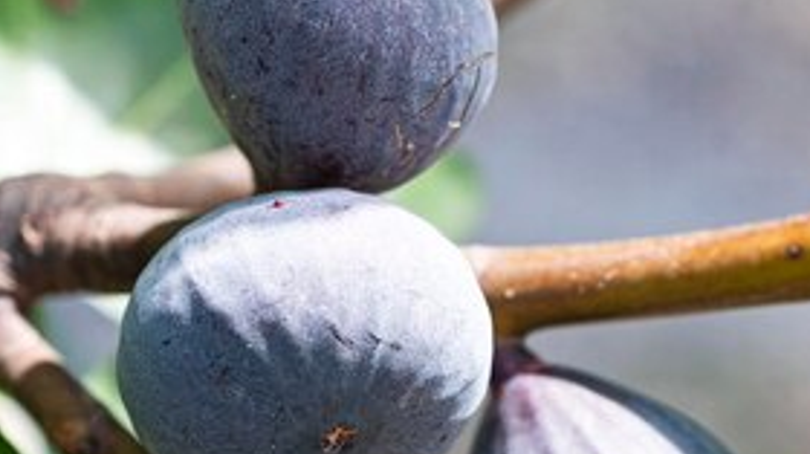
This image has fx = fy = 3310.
Estimate how far from the lens the ripe fig seen at 305,351 is. Measure in cm.
approximately 39.2 cm

How far into the scene is the spot at pixel 250,342, counting from the camera (cm)?
approximately 39.2 cm

How far from the ripe fig seen at 305,351 is the spot at pixel 160,313 (cm)?
approximately 1.9 cm

Guess how far the spot at pixel 163,296 is from the lens. Measure in cm.
approximately 39.8 cm

Estimate the distance from the camera to the spot at pixel 467,50. Measure in cm.
approximately 42.0 cm

